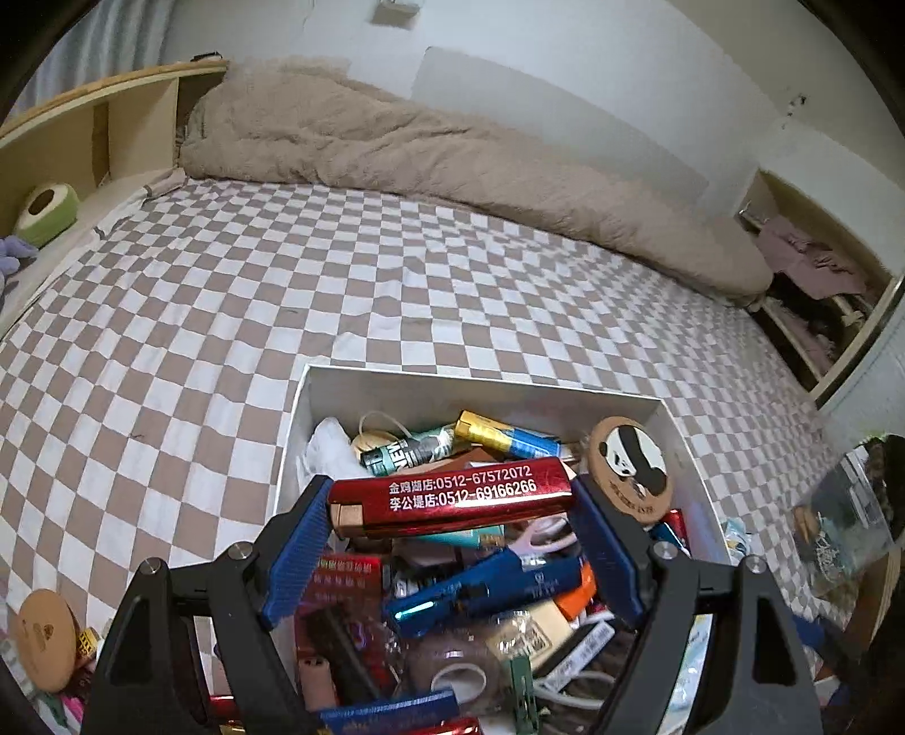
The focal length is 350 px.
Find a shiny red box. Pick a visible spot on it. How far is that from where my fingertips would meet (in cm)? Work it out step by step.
Where the fingertips would meet: at (448, 477), depth ≈ 13.1 cm
Shiny red box: at (453, 498), depth ≈ 10.1 cm
Forward = object depth - fingertip depth = 10.1 - 13.1 = -3.0 cm
Right of the fingertips ≈ 0.2 cm
Down from the fingertips ≈ -0.1 cm
Total distance = sqrt(forward^2 + right^2 + down^2) = sqrt((-3.0)^2 + 0.2^2 + (-0.1)^2) = 3.0 cm
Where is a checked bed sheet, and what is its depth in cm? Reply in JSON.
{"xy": [396, 283], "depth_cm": 46.4}
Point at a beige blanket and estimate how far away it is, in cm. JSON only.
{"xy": [425, 153], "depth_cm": 66.5}
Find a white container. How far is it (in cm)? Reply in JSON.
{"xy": [294, 430], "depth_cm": 18.0}
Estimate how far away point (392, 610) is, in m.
0.144
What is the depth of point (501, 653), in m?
0.145
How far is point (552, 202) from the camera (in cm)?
72.4
